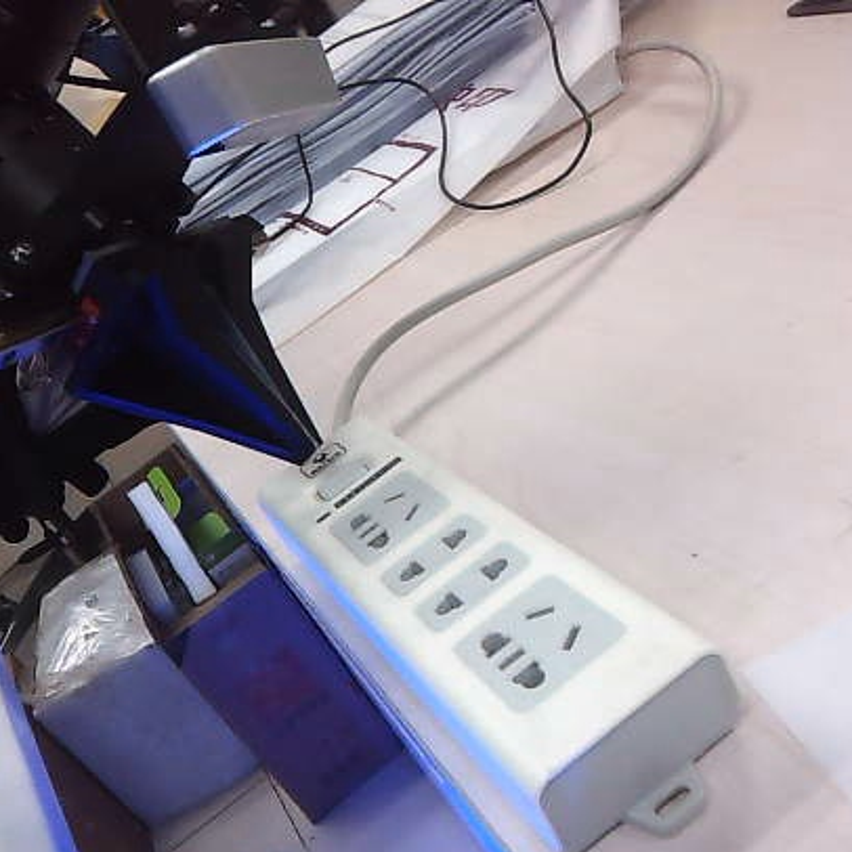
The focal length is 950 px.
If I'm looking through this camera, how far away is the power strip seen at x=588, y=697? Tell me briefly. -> Depth: 21.8 centimetres.
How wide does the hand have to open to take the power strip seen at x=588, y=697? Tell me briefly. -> Just about 5.5 centimetres.
